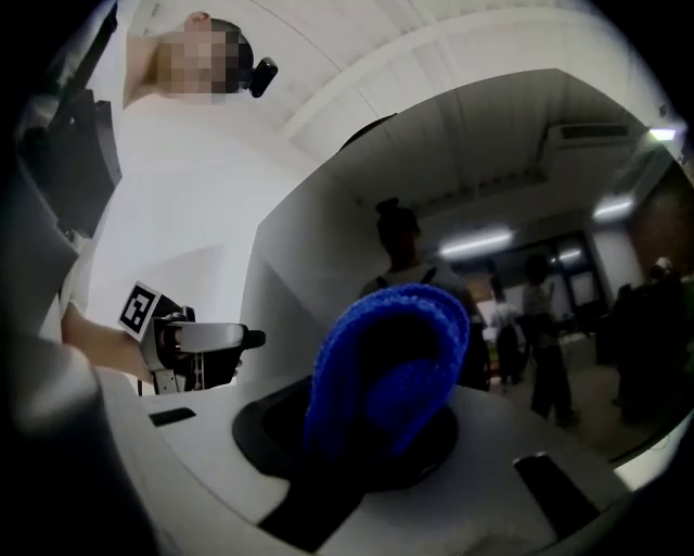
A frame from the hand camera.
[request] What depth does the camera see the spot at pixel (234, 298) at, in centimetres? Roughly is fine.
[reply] approximately 67 centimetres
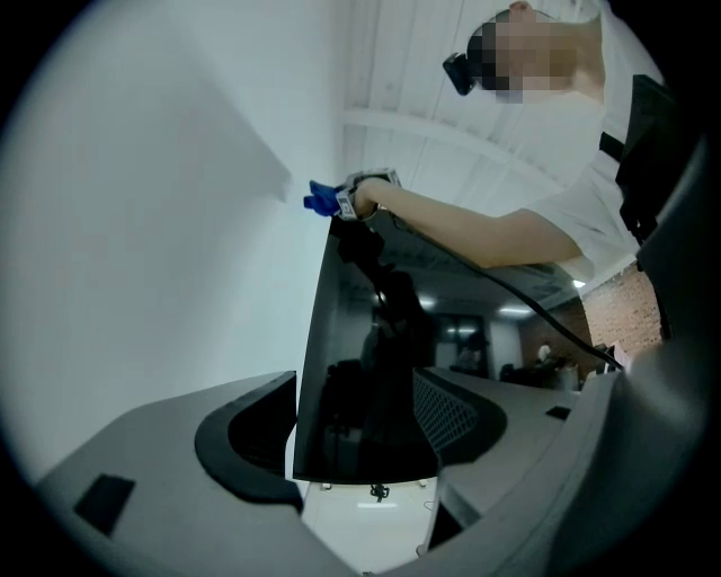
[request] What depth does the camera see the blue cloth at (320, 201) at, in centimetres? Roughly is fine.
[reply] approximately 40 centimetres
